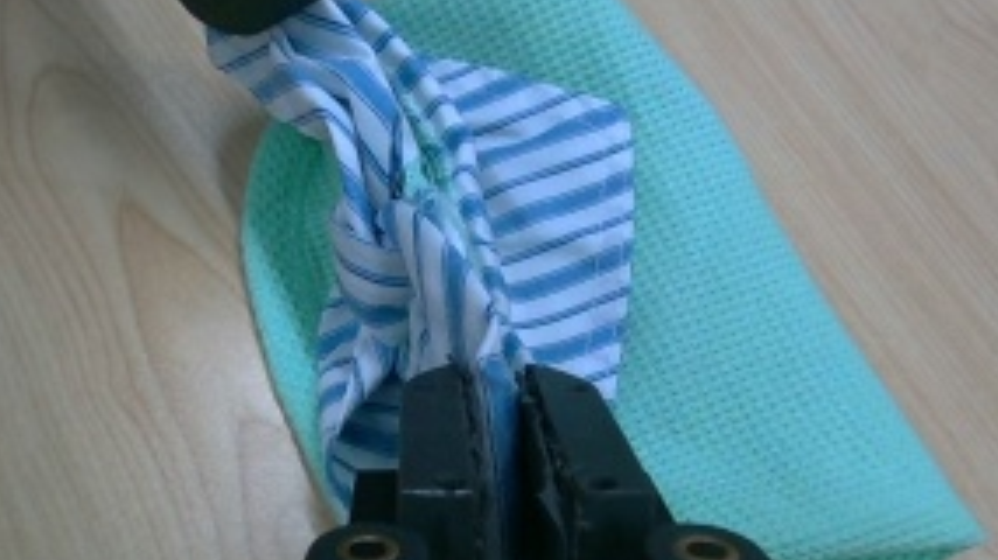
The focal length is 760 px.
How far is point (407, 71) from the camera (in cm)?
12.4
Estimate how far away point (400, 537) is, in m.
0.068
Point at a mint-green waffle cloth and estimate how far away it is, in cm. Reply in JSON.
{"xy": [779, 446], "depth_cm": 15.6}
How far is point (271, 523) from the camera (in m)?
0.143
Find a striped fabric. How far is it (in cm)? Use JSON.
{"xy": [411, 113], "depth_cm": 12.0}
